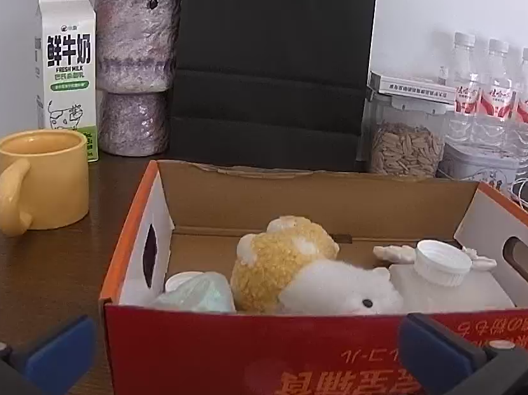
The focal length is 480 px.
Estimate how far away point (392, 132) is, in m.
0.616
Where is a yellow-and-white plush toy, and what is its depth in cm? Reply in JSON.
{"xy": [302, 269], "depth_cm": 29.9}
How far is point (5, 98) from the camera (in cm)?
75.0
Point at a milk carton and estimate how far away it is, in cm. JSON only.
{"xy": [65, 75], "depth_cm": 56.2}
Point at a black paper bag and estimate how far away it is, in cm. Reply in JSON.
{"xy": [277, 56], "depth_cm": 59.7}
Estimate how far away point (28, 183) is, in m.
0.400
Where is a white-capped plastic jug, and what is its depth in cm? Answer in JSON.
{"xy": [442, 279], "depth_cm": 29.5}
